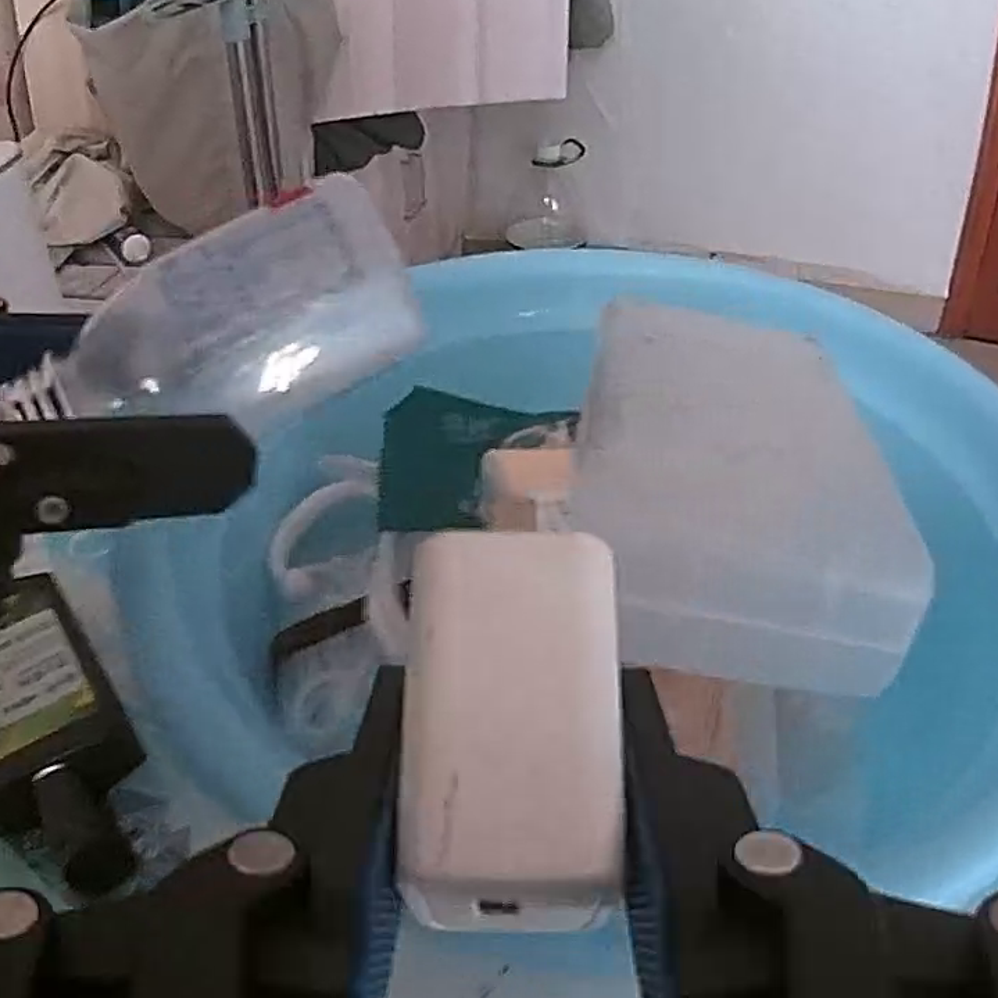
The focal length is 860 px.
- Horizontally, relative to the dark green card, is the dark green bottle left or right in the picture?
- left
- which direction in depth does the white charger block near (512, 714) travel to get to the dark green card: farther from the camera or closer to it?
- farther
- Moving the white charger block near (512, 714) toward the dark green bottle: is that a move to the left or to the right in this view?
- left
